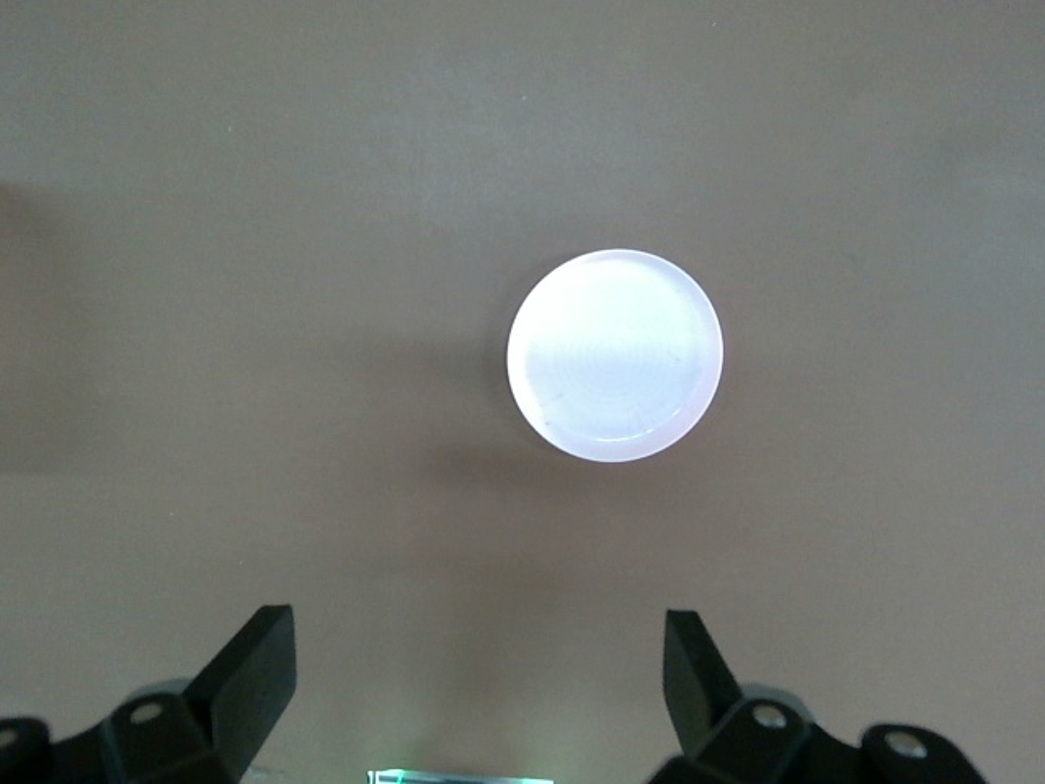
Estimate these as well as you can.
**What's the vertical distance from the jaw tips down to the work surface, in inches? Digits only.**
15.9

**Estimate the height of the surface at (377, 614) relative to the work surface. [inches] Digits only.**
0.0

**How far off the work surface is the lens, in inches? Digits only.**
21.7

